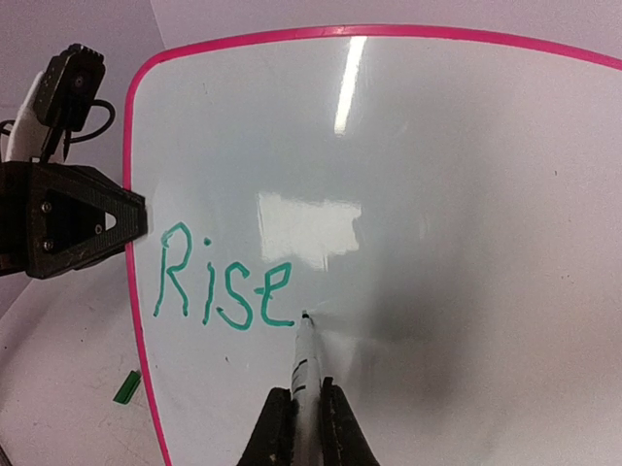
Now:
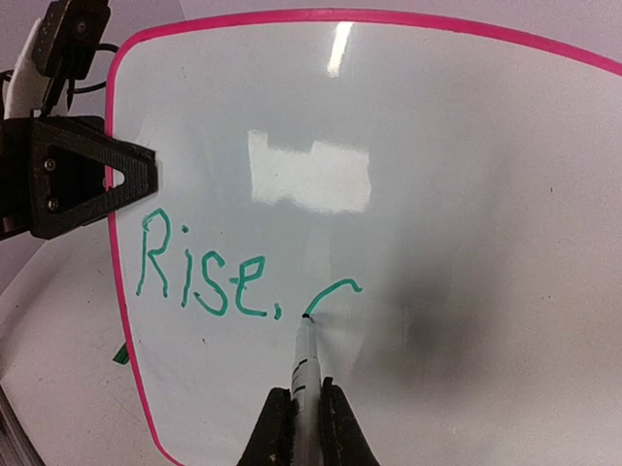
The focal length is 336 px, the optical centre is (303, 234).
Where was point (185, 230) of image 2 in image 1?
[207, 243]
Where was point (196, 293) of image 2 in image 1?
[219, 308]
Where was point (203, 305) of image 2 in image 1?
[226, 320]
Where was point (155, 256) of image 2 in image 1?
[175, 273]
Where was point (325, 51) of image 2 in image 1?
[341, 64]
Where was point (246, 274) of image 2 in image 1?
[272, 282]
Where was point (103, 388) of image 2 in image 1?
[104, 429]
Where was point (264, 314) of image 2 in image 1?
[292, 323]
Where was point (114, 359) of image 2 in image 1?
[114, 399]
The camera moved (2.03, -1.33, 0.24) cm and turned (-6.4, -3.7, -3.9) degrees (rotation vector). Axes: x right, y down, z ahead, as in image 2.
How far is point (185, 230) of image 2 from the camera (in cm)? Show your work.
Match in image 1: (207, 243)
Lens distortion: small
Without the rotation = (207, 243) rotated by (6.4, 3.7, 3.9) degrees = (231, 200)
Parallax in x = 231 − 185 = 46 px
Pixels from centre = 231 − 303 = -72 px
Depth = (focal length × move right − pixels from centre × move ahead) ÷ parallax = (336 × 2.03 − (-72) × 0.24) ÷ 46 = (682.08 − (-17.28)) ÷ 46 = 699.36 ÷ 46 = 15.2 cm
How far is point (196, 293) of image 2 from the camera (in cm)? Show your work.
Match in image 1: (219, 308)
Lens distortion: small
Without the rotation = (219, 308) rotated by (6.4, 3.7, 3.9) degrees = (240, 264)
Parallax in x = 240 − 196 = 44 px
Pixels from centre = 240 − 303 = -63 px
Depth = (focal length × move right − pixels from centre × move ahead) ÷ parallax = (336 × 2.03 − (-63) × 0.24) ÷ 44 = (682.08 − (-15.12)) ÷ 44 = 697.2 ÷ 44 = 15.8 cm
